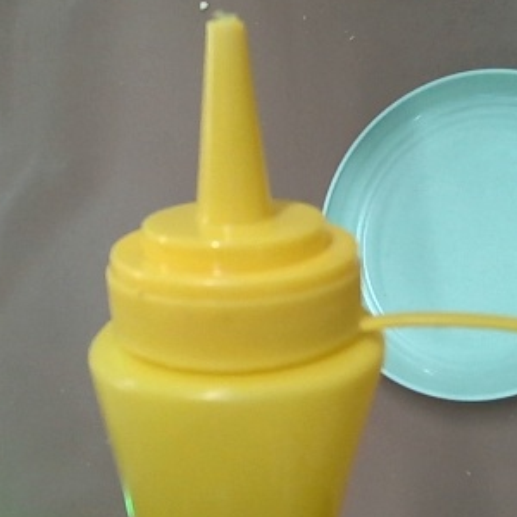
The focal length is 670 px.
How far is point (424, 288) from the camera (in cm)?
42.4
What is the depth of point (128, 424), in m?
0.09
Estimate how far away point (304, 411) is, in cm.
8.7
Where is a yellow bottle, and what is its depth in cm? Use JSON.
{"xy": [226, 435], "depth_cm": 8.5}
